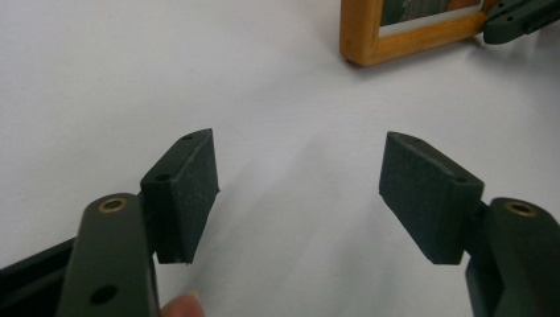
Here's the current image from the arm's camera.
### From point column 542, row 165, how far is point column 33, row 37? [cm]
It comes to 28.6 cm.

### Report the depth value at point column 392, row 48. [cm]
Close to 17.1 cm.

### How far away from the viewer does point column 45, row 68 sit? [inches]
Around 5.6 in.

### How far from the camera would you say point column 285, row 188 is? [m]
About 0.129 m.

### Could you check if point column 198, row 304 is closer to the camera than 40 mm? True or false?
false

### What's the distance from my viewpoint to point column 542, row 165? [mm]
I'd estimate 160 mm.

